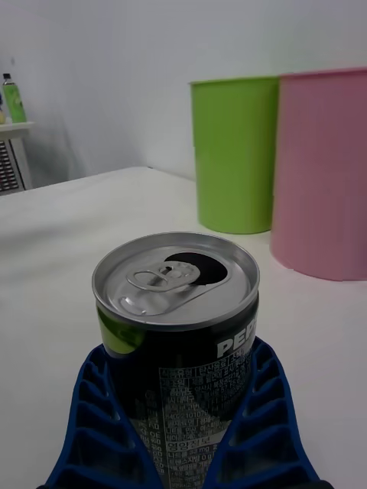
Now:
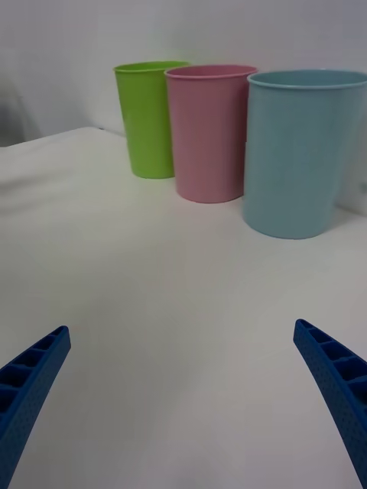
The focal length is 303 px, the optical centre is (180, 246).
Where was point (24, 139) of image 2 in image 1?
[69, 179]
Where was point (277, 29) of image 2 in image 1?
out of view
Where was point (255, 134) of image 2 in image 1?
out of view
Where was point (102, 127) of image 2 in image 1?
[155, 167]
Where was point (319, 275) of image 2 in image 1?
out of view
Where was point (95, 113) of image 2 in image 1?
[148, 150]
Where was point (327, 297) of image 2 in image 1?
out of view
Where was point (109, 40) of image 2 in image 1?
[175, 64]
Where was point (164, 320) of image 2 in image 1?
out of view
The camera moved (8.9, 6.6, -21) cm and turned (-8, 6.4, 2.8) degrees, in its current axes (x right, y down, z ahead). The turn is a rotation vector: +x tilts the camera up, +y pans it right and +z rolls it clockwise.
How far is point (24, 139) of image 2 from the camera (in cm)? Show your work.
Match in image 1: (69, 179)
Lens distortion: small
Without the rotation = (69, 179) rotated by (8, -6.4, -2.8) degrees = (18, 135)
Shift in x = 18 − 24 = -6 px, too small to triangulate
Depth ≈ 170.7 cm
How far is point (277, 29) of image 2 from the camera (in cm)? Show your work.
Match in image 1: out of view, so can't triangulate
Depth ≈ 50.0 cm
